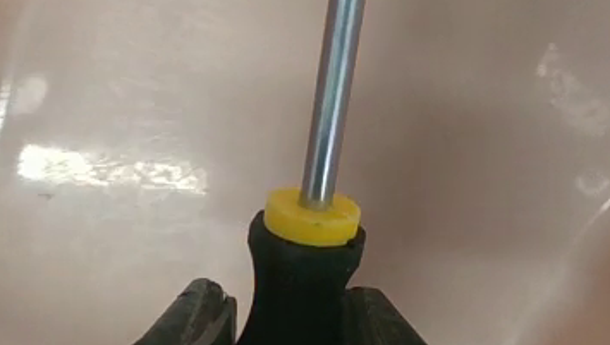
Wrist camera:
> is the camera less than 200 mm away from the spot at pixel <286, 196>
yep
> Any idea how far the spot at pixel <225, 314> is from the spot at pixel <320, 210>, in millimeters?
approx. 24 mm
> How far from the camera would you say the spot at pixel <444, 323> is, in millimeters?
approx. 203 mm
> Depth-wise, which is further back, the spot at pixel <320, 210> or the spot at pixel <138, 234>?
the spot at pixel <138, 234>
